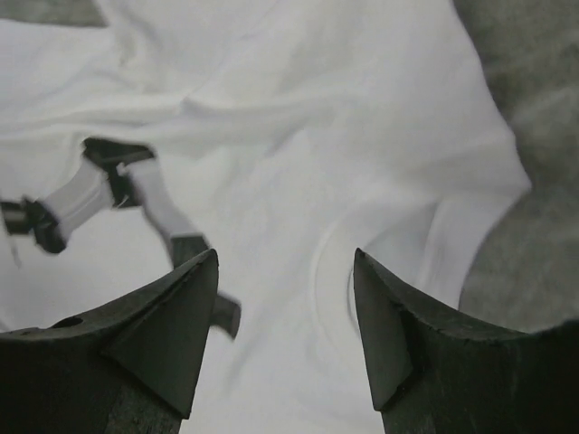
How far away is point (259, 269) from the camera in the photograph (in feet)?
0.826

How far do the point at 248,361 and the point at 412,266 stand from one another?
15.8 cm

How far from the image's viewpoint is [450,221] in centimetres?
19.1

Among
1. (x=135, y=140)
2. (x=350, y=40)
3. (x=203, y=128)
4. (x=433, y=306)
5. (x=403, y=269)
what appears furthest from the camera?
(x=135, y=140)

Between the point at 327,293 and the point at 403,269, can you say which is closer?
the point at 403,269

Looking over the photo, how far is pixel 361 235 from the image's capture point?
0.213m

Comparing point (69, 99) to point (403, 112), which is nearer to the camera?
point (403, 112)

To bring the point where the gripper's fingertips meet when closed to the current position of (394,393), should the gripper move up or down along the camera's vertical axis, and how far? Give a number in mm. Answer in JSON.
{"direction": "down", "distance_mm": 24}

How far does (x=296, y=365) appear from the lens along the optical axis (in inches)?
10.52

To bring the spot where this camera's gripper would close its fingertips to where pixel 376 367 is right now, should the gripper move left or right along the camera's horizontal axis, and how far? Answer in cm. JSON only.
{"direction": "right", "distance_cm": 2.8}

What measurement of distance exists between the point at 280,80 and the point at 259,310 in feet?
0.530

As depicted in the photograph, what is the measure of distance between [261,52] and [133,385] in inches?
7.17

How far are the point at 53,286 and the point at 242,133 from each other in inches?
11.41

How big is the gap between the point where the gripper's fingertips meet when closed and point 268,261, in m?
0.099

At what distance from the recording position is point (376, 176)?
199 mm

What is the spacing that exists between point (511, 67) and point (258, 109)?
0.434ft

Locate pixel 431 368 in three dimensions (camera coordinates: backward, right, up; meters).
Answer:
(-0.061, 0.023, -0.026)

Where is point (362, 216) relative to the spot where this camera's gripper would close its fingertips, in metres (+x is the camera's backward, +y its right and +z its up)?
(-0.060, 0.044, 0.018)

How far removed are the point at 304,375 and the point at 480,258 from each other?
0.155m

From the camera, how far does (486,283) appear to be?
0.194 meters

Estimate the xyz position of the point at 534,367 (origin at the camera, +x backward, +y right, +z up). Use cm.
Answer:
(-3.9, 2.7, -1.7)

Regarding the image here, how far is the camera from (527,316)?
0.624 ft

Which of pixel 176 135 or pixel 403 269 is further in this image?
pixel 176 135

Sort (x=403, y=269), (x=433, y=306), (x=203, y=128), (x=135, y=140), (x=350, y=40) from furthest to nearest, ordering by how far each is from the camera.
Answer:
(x=135, y=140)
(x=203, y=128)
(x=403, y=269)
(x=350, y=40)
(x=433, y=306)

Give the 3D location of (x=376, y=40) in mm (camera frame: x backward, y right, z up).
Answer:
(-177, 40, 88)

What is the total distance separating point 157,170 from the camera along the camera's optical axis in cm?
26.0

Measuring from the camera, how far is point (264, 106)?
0.211m
